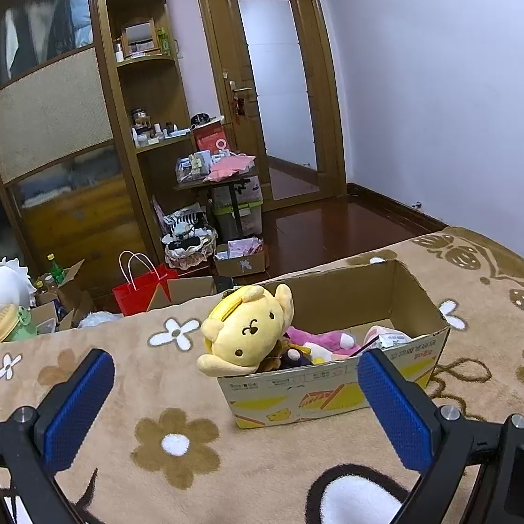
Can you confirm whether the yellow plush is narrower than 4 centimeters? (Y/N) N
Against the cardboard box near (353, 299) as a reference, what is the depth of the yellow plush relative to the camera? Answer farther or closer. closer
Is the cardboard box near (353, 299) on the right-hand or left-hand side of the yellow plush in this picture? right
